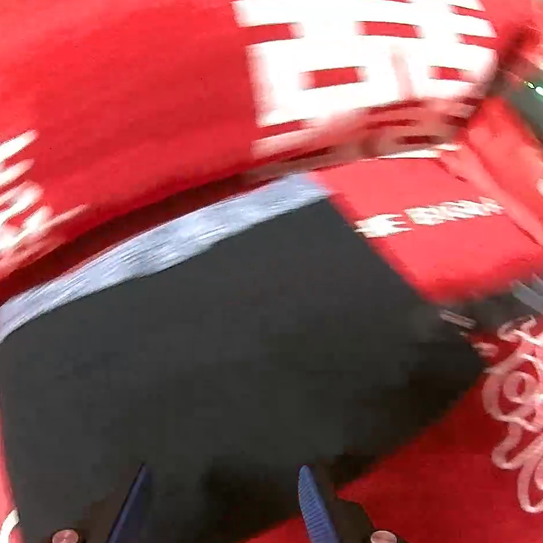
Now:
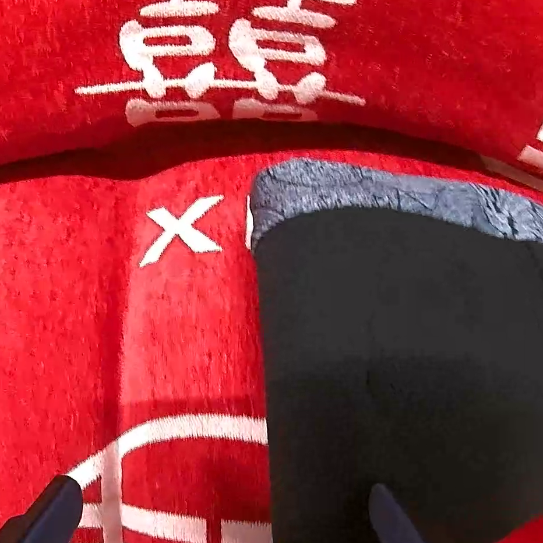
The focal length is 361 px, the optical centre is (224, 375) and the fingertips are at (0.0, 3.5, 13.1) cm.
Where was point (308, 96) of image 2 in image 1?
[42, 231]
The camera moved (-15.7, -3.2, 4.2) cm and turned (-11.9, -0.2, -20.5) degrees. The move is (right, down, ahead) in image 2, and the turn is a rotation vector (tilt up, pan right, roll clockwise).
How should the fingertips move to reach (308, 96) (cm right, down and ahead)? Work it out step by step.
In image 1: (42, 231)
Lens distortion: too large to triangulate
Depth by eye ≈ 19.0 cm
Right of the camera ≈ 5.8 cm
Down from the camera ≈ -19.4 cm
From the fingertips = (right, down, depth) − fingertips = (5.8, -19.4, 19.0) − (0.0, 3.5, 13.1) = (5.8, -22.9, 5.9) cm
Between the fingers? no
